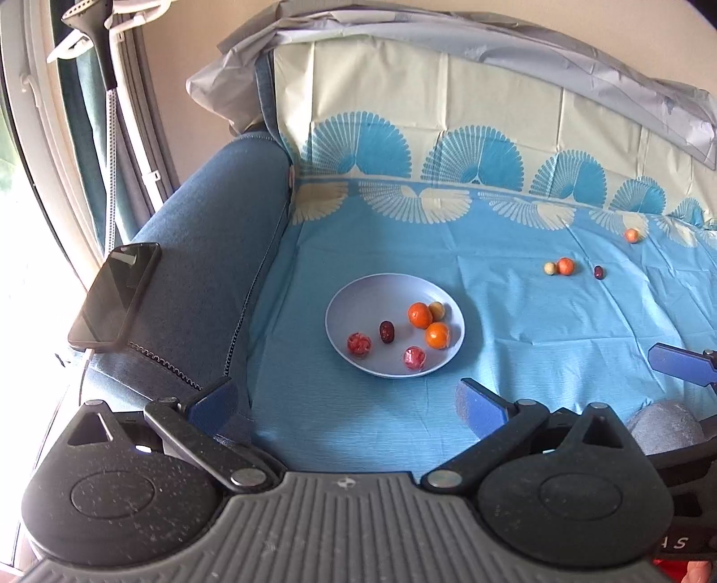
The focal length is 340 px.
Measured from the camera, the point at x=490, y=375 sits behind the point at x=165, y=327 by 9.6 centimeters.
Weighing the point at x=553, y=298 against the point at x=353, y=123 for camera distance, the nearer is the point at x=553, y=298.
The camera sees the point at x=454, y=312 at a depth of 46.9 centimeters.
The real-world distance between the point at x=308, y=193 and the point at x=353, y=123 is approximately 19.7 centimeters.
